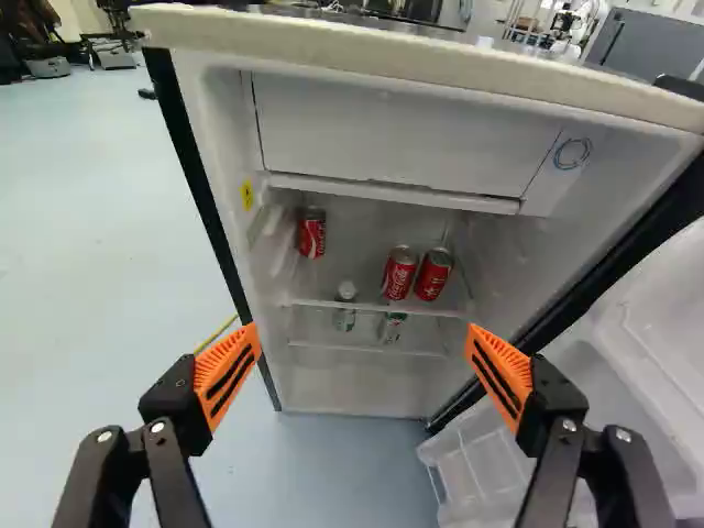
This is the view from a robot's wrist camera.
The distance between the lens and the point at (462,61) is 18 centimetres.
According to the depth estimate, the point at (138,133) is 188 centimetres from the camera.
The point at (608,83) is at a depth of 18 centimetres.
